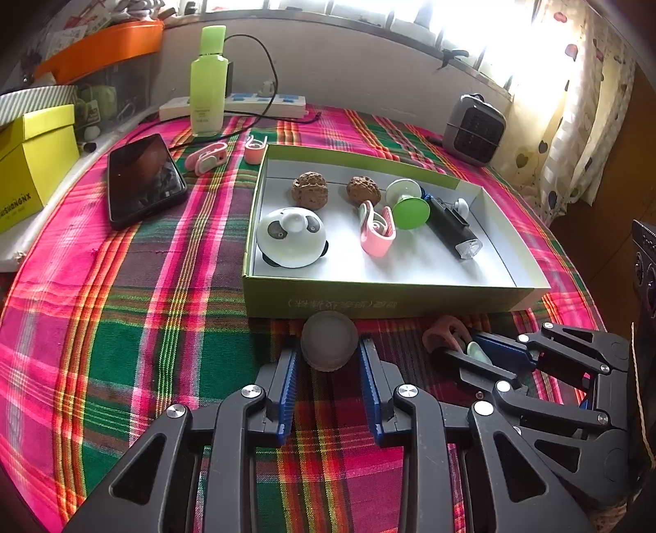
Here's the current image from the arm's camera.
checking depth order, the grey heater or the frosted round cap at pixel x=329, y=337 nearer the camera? The frosted round cap
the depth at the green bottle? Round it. 0.22 m
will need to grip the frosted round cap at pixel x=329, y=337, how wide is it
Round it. 0.03 m
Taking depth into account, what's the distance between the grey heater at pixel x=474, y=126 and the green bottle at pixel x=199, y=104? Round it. 0.45 m
